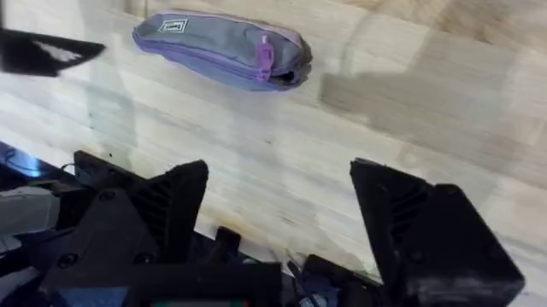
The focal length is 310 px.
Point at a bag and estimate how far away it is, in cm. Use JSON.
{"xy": [221, 47], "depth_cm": 35.6}
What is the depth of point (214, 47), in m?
0.36
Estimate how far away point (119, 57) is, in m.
0.51
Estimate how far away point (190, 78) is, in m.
0.48
